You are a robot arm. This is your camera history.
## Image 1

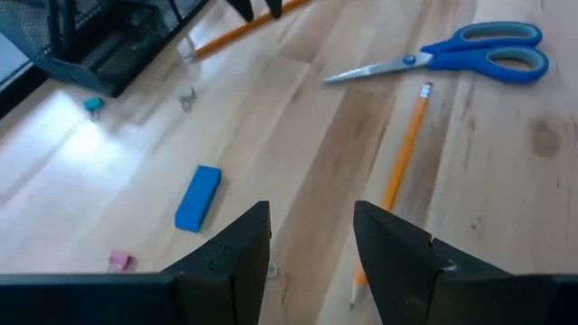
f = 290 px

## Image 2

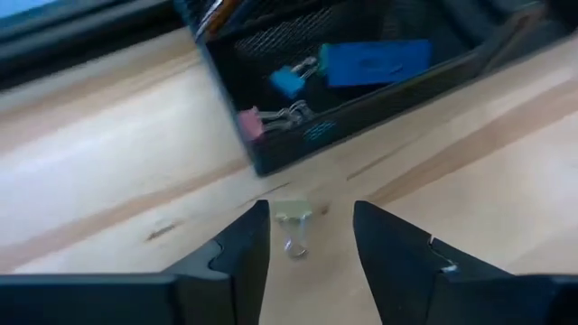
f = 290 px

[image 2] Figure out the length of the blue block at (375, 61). It's 54 millimeters long.
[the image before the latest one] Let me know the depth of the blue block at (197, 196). The camera is 220 millimeters from the blue block at (197, 196).
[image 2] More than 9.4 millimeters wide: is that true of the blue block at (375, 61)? yes
